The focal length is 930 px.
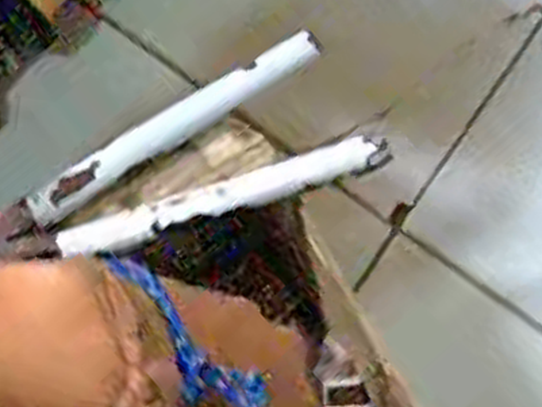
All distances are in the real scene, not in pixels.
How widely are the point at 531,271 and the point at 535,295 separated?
16 millimetres

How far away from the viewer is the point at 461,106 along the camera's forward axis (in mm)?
622

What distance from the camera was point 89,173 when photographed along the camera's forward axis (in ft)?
1.337

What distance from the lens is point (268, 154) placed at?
1.400 feet

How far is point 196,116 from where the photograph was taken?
41.7cm

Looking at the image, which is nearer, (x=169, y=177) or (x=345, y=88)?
(x=169, y=177)

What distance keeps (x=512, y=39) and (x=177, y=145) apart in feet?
1.011

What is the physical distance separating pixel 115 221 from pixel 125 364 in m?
0.136

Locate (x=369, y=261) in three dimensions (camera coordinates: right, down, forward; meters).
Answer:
(0.061, 0.036, 0.602)

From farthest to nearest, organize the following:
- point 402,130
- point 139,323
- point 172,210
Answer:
1. point 402,130
2. point 172,210
3. point 139,323

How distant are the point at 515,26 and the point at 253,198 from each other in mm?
307

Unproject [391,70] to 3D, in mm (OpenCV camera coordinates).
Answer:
(80, -89, 630)

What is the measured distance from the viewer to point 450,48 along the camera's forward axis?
0.637 m

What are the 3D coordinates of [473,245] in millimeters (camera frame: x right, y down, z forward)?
(129, 26, 621)

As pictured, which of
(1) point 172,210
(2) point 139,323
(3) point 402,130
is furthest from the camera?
(3) point 402,130

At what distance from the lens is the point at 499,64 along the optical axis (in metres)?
0.629

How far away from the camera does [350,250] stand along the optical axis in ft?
1.974

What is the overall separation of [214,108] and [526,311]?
0.938ft

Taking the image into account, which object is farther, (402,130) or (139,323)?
(402,130)

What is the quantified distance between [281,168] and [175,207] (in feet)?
0.164

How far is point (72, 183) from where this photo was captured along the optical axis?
15.94 inches

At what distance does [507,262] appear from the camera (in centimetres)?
61.8

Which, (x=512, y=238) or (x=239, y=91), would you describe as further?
(x=512, y=238)
